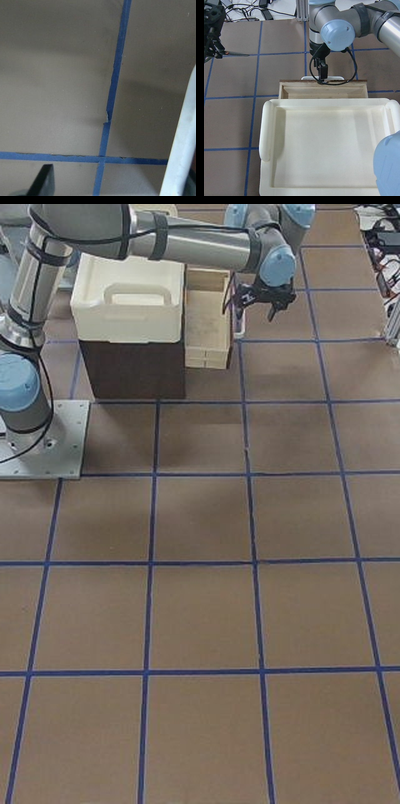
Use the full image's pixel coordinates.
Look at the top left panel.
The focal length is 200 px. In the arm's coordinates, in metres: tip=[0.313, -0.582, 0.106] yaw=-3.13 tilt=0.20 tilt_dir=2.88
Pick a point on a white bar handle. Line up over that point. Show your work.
White bar handle: at (192, 121)
Spot straight below the gripper: (91, 127)
Gap right in the picture ≈ 0.048 m
Gap up in the picture ≈ 0.044 m
Picture right, in the arm's axes = (cos(yaw), sin(yaw)) = (cos(-3.13), sin(-3.13)) = (-1.000, -0.012)
Picture up, in the arm's axes = (-sin(yaw), cos(yaw)) = (0.012, -1.000)
Move = gap right × picture right + gap up × picture up = 0.048 × (-1.000, -0.012) + 0.044 × (0.012, -1.000) = (-0.047, -0.045) m
Target = tip + move = (0.313, -0.582) + (-0.047, -0.045) = (0.266, -0.627) m
Distance to move = √((-0.047)² + (-0.045)²) = 0.065 m
Lined up already (within 0.02 m)? 0.065 ≥ 0.02, so no
